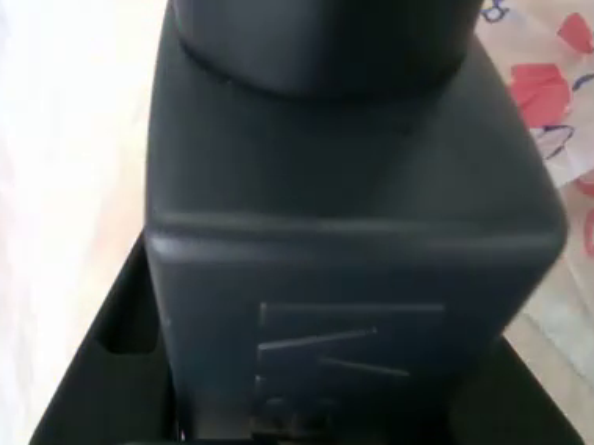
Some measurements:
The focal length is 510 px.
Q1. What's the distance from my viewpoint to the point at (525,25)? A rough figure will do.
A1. ~7 in

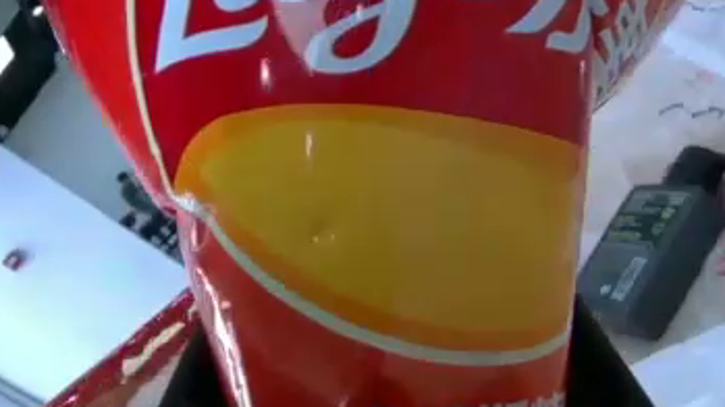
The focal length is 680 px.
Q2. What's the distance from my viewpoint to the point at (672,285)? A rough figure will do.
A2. ~17 in

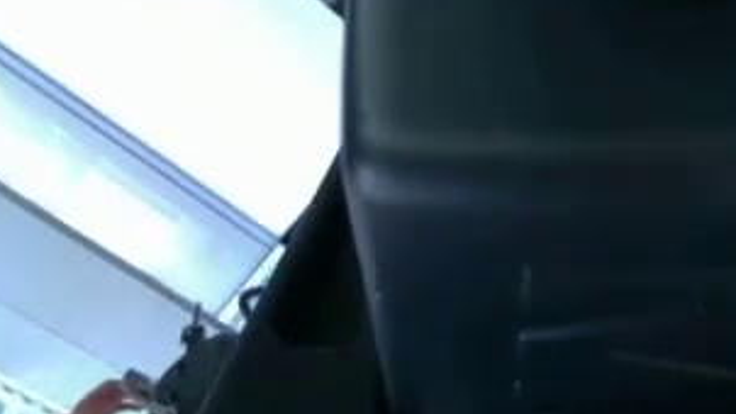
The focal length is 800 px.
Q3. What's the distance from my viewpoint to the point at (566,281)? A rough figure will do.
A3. ~2 in

